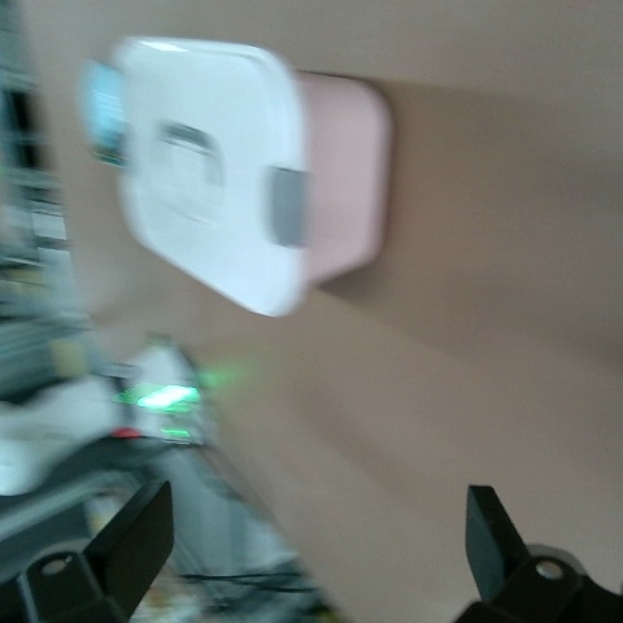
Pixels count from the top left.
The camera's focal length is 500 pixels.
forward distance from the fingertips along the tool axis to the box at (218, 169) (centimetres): 30.7
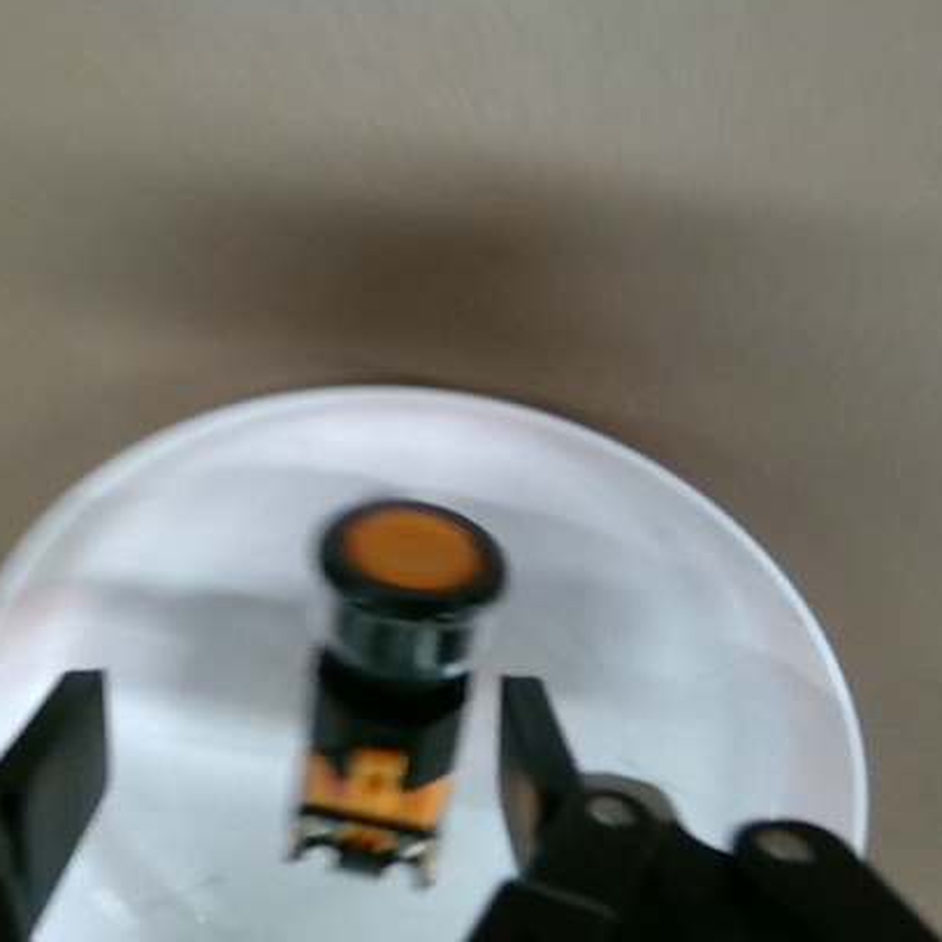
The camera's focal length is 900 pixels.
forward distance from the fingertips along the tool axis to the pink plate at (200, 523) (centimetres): 1.6
